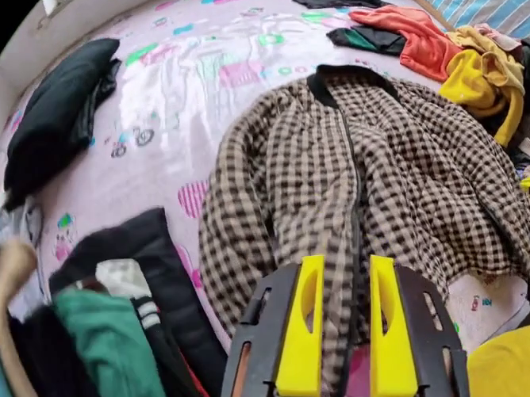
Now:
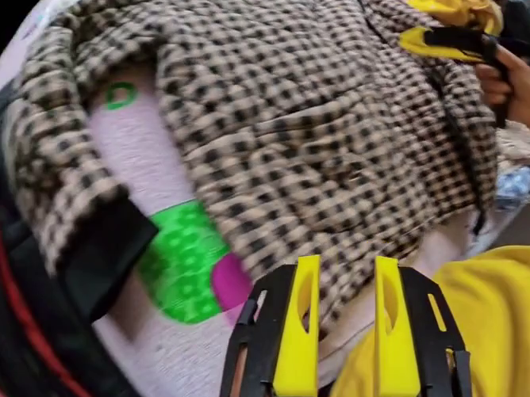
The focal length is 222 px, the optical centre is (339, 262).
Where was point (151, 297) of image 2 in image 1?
hidden
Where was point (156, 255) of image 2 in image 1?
hidden
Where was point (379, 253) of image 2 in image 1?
hidden
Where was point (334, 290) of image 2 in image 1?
hidden
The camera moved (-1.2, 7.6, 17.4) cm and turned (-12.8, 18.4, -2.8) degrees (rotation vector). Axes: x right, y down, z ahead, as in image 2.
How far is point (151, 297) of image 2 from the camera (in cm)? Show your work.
Match in image 1: hidden, so can't triangulate
Depth ~ 17.5 cm
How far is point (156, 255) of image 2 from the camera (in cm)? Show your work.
Match in image 1: hidden, so can't triangulate
Depth ~ 17.8 cm
